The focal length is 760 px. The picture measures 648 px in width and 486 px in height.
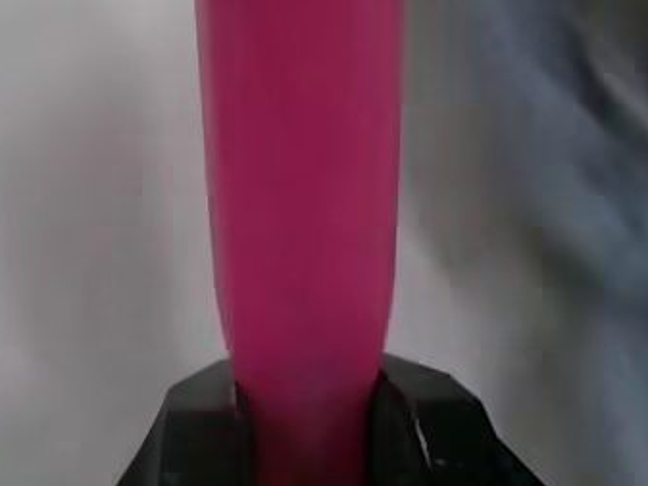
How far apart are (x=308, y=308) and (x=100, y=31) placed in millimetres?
57

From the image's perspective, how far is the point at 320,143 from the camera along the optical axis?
0.076 m

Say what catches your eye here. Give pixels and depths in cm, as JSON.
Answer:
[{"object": "pink-handled screwdriver", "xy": [297, 146], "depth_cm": 7.6}]

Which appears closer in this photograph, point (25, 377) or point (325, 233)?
point (325, 233)

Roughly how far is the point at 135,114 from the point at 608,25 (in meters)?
0.073

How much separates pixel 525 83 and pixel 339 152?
0.168ft

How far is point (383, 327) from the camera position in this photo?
86 millimetres

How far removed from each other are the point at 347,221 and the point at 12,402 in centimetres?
6.8

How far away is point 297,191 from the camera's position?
7.7cm

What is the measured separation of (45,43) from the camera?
0.353ft

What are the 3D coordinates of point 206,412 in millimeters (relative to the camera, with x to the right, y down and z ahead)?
(-12, 17, 72)

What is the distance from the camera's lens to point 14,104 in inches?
4.24

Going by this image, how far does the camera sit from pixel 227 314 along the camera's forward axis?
0.269 ft

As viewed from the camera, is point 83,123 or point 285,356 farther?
point 83,123

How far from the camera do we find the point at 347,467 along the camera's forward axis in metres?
0.085

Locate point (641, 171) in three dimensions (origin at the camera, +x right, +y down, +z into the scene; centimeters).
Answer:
(5.0, -1.1, 12.9)

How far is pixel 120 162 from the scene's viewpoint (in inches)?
4.50

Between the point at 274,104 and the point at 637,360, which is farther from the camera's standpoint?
the point at 637,360
